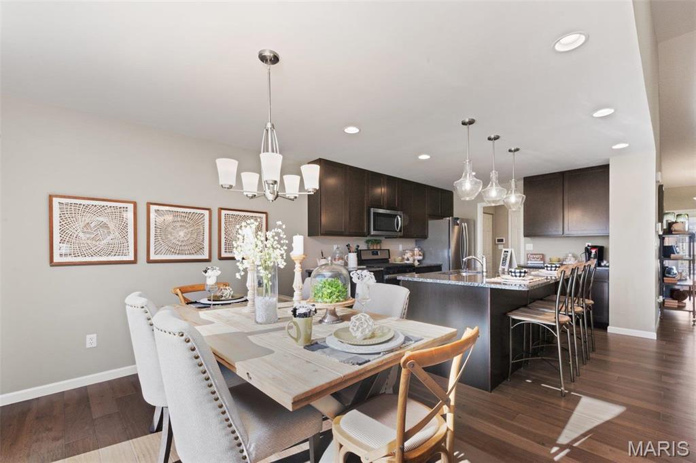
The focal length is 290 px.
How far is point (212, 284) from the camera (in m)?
2.193
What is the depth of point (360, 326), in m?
1.265
